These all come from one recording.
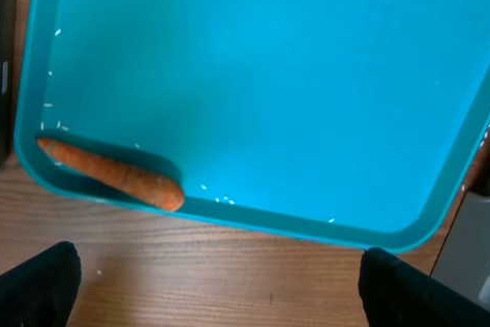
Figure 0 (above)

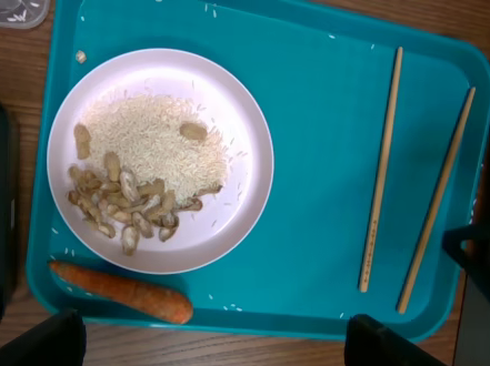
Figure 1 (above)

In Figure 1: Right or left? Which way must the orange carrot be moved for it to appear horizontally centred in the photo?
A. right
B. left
A.
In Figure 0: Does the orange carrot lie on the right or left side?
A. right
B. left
B.
